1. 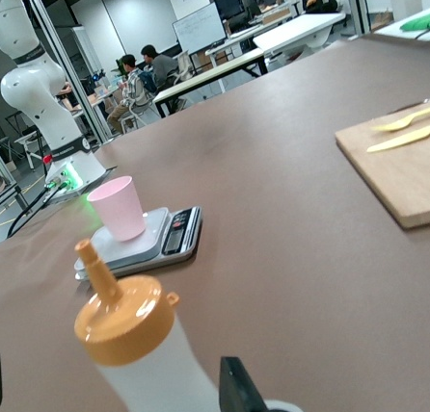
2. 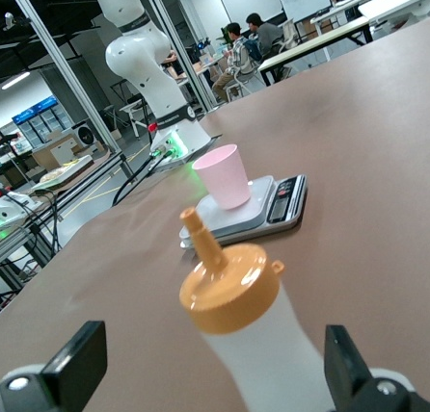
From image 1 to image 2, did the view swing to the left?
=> yes
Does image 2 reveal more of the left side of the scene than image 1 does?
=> yes
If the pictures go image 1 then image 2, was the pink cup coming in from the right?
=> no
